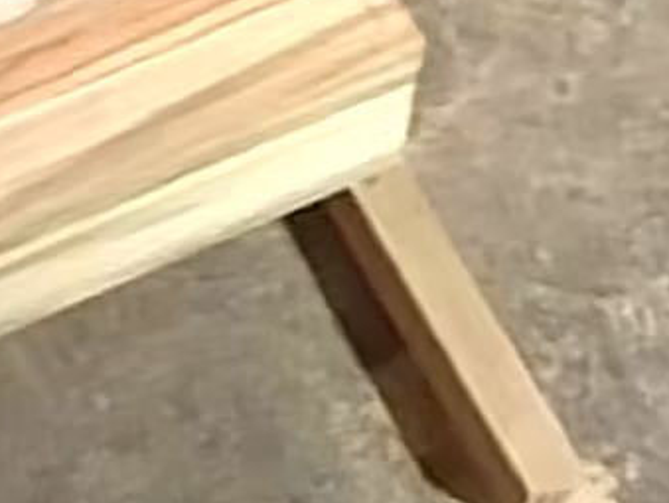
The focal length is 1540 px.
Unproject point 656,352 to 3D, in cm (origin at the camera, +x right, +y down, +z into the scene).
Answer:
(32.9, 10.4, 160.1)

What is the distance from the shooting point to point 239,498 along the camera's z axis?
1496 millimetres

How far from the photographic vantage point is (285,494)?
4.921 feet

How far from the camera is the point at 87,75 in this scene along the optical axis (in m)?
1.378

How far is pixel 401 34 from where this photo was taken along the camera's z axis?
1.407m

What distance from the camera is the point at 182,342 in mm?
1570

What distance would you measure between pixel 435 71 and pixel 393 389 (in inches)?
15.35

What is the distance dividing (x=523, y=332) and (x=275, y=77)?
0.399 metres

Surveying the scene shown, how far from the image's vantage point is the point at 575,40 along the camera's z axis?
70.17 inches

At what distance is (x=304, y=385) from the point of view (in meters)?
1.549

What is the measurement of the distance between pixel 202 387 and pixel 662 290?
0.493m

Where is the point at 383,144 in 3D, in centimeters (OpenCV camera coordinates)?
(4.6, -10.1, 148.6)

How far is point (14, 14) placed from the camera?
4.671 ft

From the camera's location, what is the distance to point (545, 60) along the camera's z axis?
1.771 meters

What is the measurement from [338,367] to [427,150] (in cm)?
27.5

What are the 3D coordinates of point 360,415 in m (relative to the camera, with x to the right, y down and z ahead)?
(0.026, 0.164, 1.542)

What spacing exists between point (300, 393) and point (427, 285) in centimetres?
16.8

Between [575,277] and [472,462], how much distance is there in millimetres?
252
